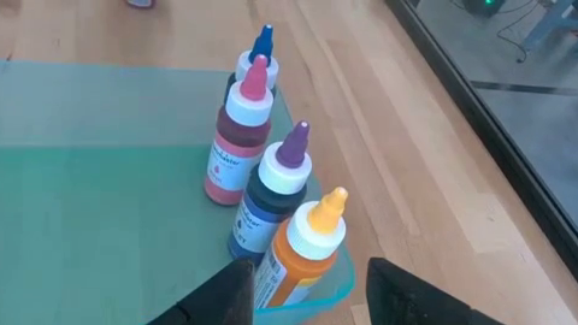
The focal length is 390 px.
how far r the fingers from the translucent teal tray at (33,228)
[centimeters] The gap is 22.0 centimetres.
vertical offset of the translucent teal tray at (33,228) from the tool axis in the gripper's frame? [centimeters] It's 4.1 centimetres down.
